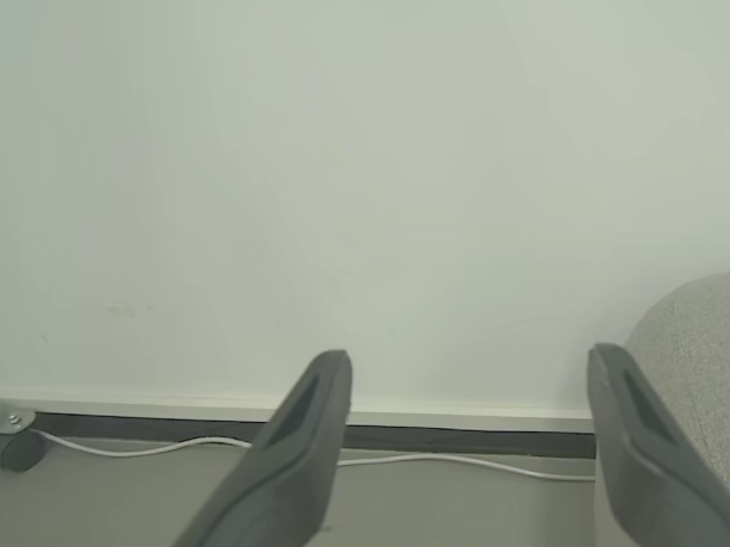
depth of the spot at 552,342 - 639 millimetres
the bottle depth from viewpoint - not visible
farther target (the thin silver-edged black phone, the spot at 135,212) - can't see any thin silver-edged black phone
